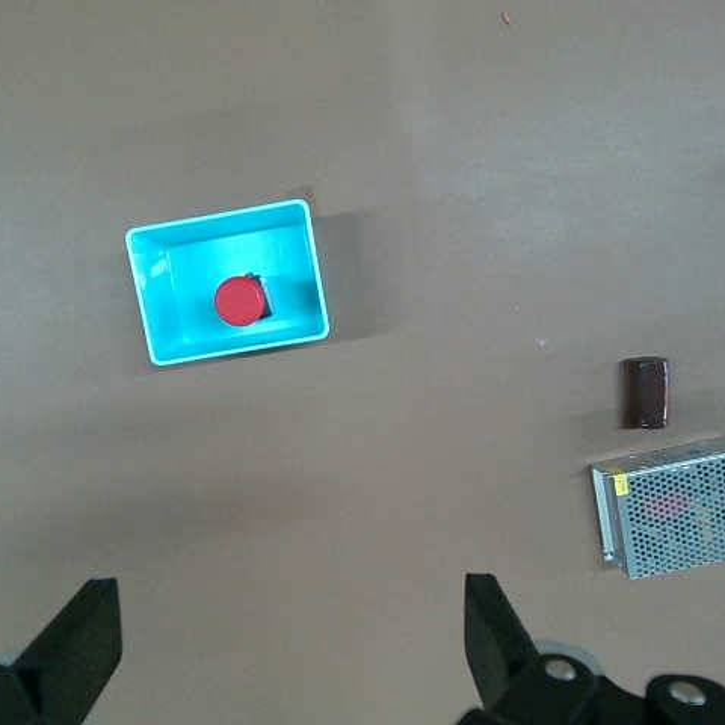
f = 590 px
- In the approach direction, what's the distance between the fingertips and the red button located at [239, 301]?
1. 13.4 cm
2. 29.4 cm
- 2
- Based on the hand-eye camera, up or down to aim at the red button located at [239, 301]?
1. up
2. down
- 1
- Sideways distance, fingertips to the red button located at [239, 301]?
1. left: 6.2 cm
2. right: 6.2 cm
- 1
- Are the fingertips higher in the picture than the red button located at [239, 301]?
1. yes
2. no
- 2
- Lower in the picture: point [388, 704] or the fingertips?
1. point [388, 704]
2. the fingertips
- 1
